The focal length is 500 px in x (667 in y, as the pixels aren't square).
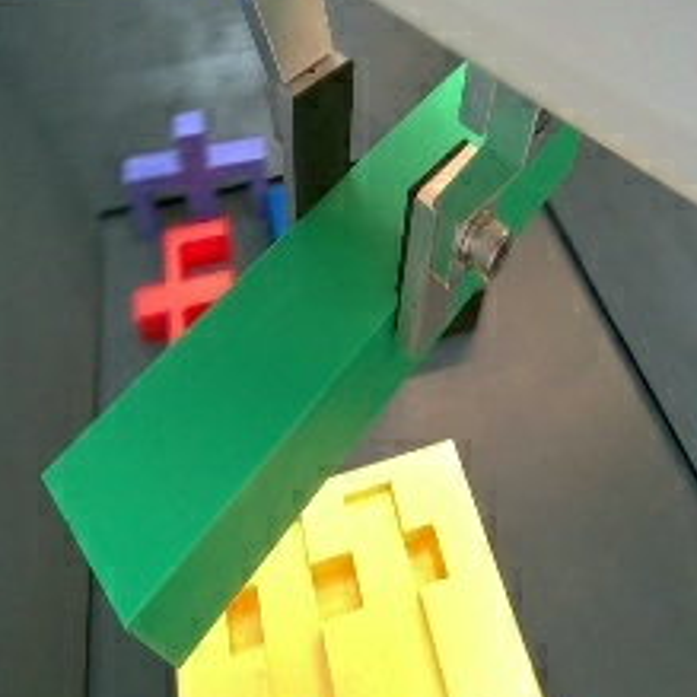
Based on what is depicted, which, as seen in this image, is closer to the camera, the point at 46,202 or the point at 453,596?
the point at 453,596

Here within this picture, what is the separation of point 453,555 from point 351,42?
536mm

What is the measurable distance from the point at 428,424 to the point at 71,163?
1.568 feet

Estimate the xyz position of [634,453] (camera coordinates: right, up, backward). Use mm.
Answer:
(269, -74, -471)

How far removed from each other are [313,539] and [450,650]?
11.1 centimetres

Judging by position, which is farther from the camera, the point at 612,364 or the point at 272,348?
the point at 612,364

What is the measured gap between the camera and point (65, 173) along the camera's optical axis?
58.3 cm

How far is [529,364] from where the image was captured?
518mm

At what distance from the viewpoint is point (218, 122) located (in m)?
0.620

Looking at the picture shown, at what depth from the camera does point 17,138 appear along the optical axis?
541 mm

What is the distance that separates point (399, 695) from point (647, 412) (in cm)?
33.4

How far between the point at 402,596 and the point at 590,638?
16.0cm

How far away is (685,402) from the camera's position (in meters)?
0.483

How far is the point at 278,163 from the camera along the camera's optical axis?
2.088 ft

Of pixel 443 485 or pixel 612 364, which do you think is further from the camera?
pixel 612 364

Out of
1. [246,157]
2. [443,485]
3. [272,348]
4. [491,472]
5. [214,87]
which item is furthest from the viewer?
[214,87]

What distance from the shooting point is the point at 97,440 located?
121mm

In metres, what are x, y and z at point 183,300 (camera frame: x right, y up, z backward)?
(-0.169, 0.037, -0.505)

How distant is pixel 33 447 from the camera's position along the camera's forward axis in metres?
0.404

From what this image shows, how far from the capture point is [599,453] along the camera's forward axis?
0.471 metres

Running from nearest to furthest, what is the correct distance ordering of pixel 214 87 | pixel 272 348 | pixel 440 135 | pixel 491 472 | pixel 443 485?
pixel 272 348 → pixel 440 135 → pixel 443 485 → pixel 491 472 → pixel 214 87

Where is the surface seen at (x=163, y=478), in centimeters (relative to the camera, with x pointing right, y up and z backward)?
(-4.4, -2.3, -11.7)

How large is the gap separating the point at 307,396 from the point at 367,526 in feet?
0.887
